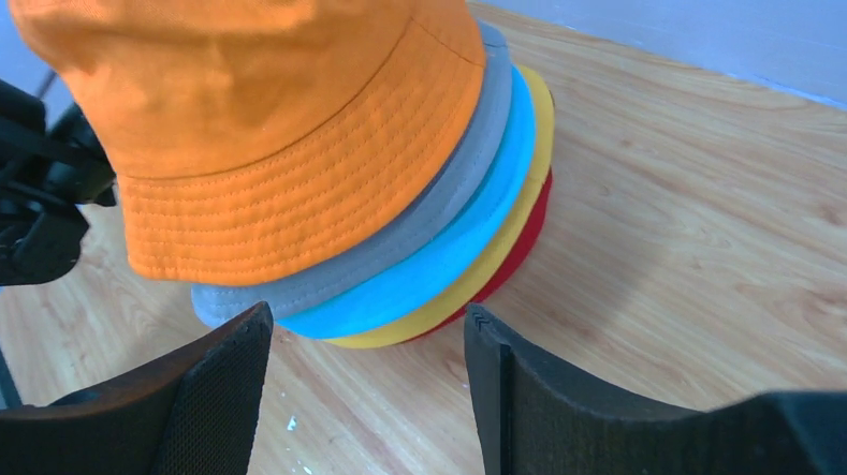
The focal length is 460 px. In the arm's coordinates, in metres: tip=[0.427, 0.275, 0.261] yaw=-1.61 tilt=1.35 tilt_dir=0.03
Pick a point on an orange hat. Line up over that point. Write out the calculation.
Orange hat: at (279, 109)
Going straight down, the gripper lands at: (478, 417)
Offset right in the picture ≈ -0.034 m
Offset up in the picture ≈ 0.085 m
Picture right, in the arm's axes = (cos(yaw), sin(yaw)) = (cos(-1.61), sin(-1.61)) = (-0.039, -0.999)
Picture up, in the arm's axes = (-sin(yaw), cos(yaw)) = (0.999, -0.039)
Move = offset right × picture right + offset up × picture up = -0.034 × (-0.039, -0.999) + 0.085 × (0.999, -0.039) = (0.086, 0.031) m
New position = tip + move = (0.427, 0.275) + (0.086, 0.031) = (0.513, 0.306) m
Length of the move = √(0.086² + 0.031²) = 0.091 m
Lined up to begin with (within 0.02 m)? 0.091 ≥ 0.02, so no
